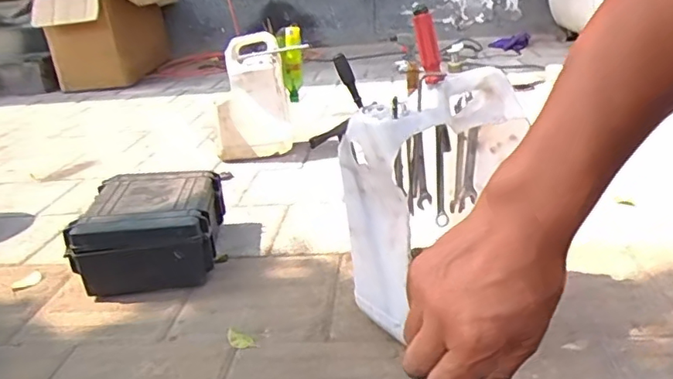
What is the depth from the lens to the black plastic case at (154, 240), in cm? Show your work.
Edge pixels: (63, 232), (218, 232)
Real size across the view ≈ 27.8 cm
Size in the image = 218 - 63 = 155 px
Focal length ≈ 560 px
Depth = focal length · real size / size in the image = 560 · 27.8 / 155 = 100.4 cm
